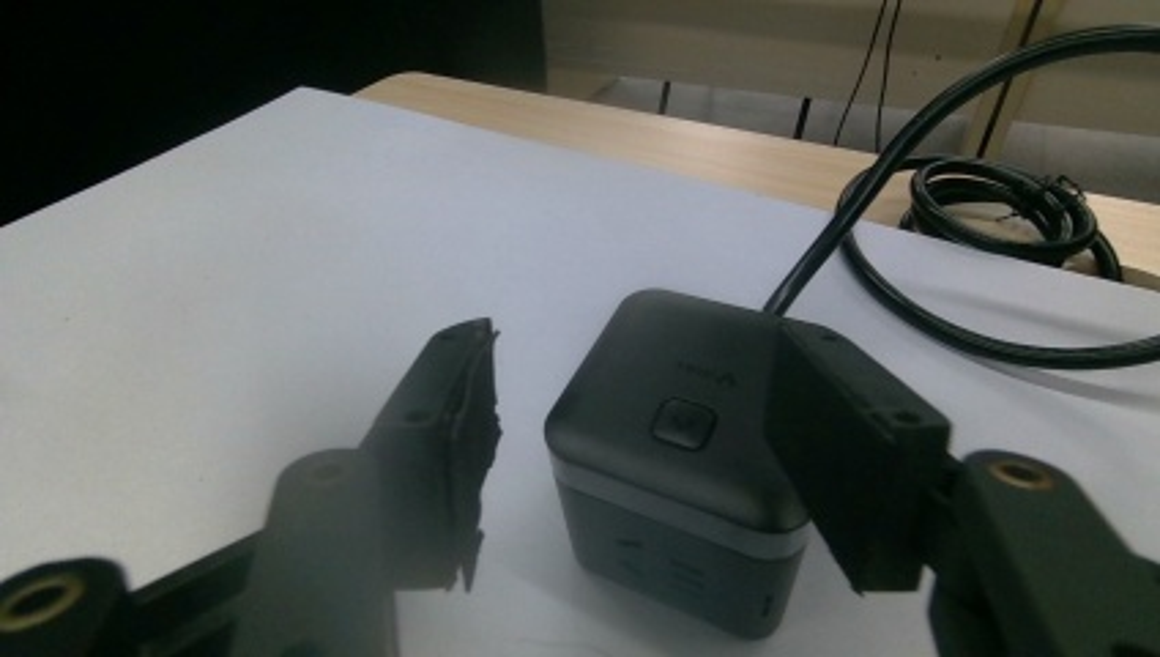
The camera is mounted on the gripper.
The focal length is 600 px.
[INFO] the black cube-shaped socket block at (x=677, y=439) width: 4.6 centimetres
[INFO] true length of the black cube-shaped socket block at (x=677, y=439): 8.2 centimetres
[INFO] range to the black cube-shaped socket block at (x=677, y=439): 12.5 centimetres
